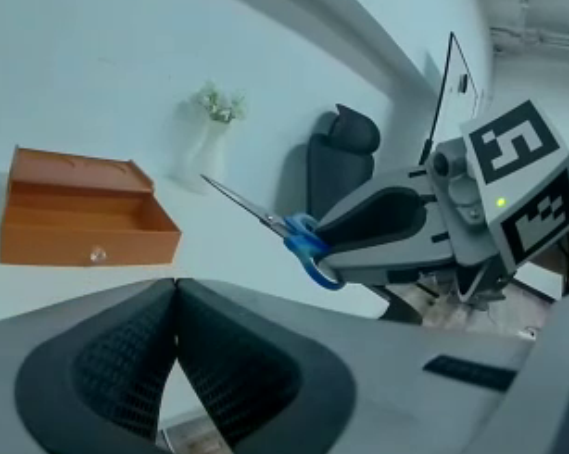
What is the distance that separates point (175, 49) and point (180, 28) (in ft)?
0.21

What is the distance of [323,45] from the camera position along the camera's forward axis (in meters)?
1.10

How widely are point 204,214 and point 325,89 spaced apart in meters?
0.88

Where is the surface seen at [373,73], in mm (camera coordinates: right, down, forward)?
(553, -818, 1492)

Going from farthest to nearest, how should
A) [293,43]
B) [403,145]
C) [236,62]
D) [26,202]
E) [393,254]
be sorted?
[403,145] → [293,43] → [236,62] → [26,202] → [393,254]

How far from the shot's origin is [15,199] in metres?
0.32

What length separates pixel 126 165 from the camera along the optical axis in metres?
0.54

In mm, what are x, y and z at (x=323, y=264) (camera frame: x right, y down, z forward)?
(31, 30, 241)

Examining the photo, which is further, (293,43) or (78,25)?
(293,43)

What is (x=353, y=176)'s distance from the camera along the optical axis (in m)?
1.44

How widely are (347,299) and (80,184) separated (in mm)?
543

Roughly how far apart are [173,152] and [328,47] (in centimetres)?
86.4

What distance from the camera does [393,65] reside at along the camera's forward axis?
5.172 feet

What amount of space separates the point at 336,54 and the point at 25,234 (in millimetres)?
1363

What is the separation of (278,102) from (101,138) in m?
0.69

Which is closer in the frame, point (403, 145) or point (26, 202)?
point (26, 202)

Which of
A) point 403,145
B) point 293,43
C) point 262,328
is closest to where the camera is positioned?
point 262,328

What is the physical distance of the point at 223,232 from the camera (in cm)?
64.2

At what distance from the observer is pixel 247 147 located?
1.03 meters

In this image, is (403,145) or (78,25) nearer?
(78,25)

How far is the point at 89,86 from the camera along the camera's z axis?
519 mm

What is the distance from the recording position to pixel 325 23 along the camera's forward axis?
3.456ft

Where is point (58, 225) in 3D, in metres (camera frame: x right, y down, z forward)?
(-0.367, 0.019, 0.372)
